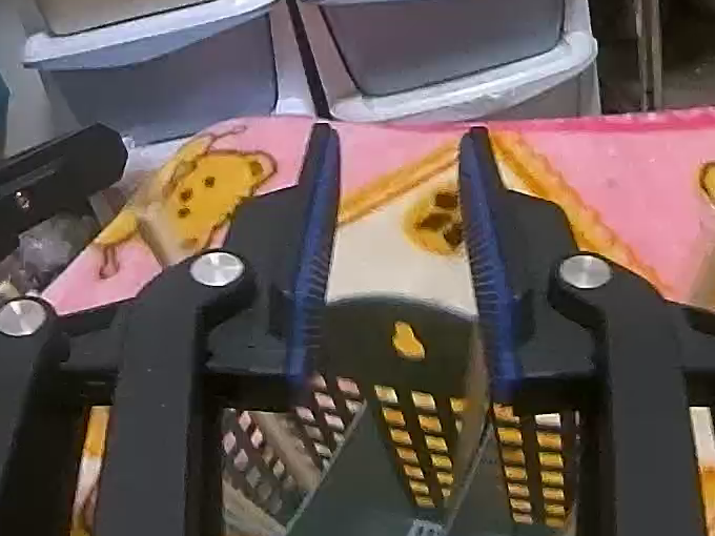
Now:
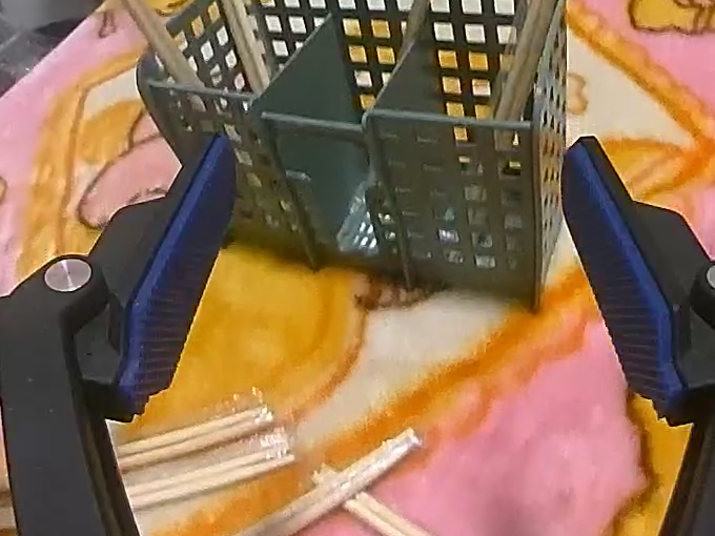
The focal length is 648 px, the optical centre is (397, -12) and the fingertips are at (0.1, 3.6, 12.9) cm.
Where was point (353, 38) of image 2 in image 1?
[396, 424]
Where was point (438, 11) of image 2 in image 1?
[501, 422]
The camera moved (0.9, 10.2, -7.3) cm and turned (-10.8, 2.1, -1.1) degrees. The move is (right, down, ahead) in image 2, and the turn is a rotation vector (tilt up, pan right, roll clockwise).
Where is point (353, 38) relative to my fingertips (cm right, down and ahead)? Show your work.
In image 1: (396, 424)
Lens distortion: too large to triangulate
Depth by eye: about 30.6 cm
Right of the camera = (x - centre x) * depth / focal length = (353 - 397) * 30.6 / 648 = -2.1 cm
Down from the camera = (y - centre y) * depth / focal length = (38 - (-12)) * 30.6 / 648 = 2.4 cm
From the fingertips = (right, down, depth) - fingertips = (-2.1, 2.4, 30.6) - (0.1, 3.6, 12.9) = (-2.2, -1.2, 17.7) cm
Between the fingers? no
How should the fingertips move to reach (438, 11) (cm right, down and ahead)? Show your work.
In image 1: (501, 422)
Lens distortion: too large to triangulate
Depth by eye: about 28.1 cm
Right of the camera = (x - centre x) * depth / focal length = (438 - 397) * 28.1 / 648 = 1.8 cm
Down from the camera = (y - centre y) * depth / focal length = (11 - (-12)) * 28.1 / 648 = 1.0 cm
From the fingertips = (right, down, depth) - fingertips = (1.8, 1.0, 28.1) - (0.1, 3.6, 12.9) = (1.7, -2.6, 15.2) cm
Between the fingers? no
